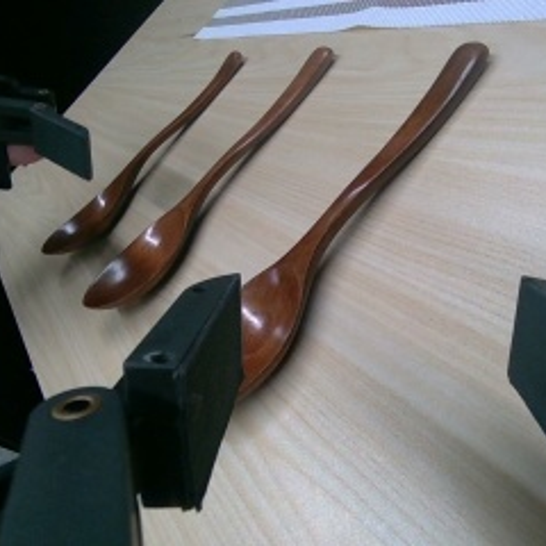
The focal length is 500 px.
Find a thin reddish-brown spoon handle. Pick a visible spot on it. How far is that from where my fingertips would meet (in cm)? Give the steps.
Where the fingertips would meet: pixel (368, 301), depth ≈ 11.2 cm
Thin reddish-brown spoon handle: pixel (465, 64), depth ≈ 19.2 cm
Forward = object depth − fingertip depth = 19.2 − 11.2 = 8.0 cm
Right of the fingertips ≈ 4.4 cm
Down from the fingertips ≈ -8.7 cm
Distance = √(forward² + right² + down²) = √(8.0² + 4.4² + (-8.7)²) = 12.6 cm
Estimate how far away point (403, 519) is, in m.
0.123
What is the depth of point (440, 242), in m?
0.163
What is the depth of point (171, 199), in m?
0.290
